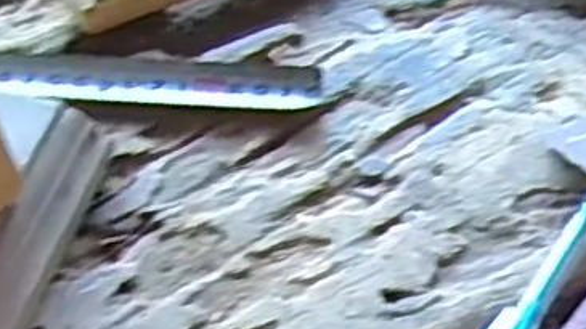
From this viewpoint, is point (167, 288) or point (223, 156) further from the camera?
point (223, 156)

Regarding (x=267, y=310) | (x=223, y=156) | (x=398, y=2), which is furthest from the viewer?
(x=398, y=2)

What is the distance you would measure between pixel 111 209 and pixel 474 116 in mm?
137

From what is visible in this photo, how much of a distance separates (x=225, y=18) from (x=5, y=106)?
0.111 meters

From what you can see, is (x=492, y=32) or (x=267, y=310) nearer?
(x=267, y=310)

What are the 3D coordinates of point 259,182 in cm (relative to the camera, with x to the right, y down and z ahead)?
(-1.2, 0.6, 34.6)

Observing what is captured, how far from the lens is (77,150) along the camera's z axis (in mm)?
342

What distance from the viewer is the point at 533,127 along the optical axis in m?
0.352

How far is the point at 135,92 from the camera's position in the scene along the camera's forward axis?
370 mm

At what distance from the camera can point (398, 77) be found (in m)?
0.372

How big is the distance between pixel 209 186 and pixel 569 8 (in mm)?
169

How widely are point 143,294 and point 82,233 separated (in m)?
0.034

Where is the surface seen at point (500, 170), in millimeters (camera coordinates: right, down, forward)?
(75, 2, 341)

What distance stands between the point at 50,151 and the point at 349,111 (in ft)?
0.357

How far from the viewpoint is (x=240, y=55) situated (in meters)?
0.379

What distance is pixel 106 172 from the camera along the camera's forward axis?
1.154ft

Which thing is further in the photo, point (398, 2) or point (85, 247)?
point (398, 2)

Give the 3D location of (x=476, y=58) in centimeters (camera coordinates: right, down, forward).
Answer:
(7.3, -4.2, 37.7)

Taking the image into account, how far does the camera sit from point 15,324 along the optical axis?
30.7 centimetres

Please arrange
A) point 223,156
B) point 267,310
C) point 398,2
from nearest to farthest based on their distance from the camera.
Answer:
point 267,310
point 223,156
point 398,2

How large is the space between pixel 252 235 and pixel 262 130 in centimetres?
4.7

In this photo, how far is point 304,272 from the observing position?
0.321 m

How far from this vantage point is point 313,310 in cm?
31.2
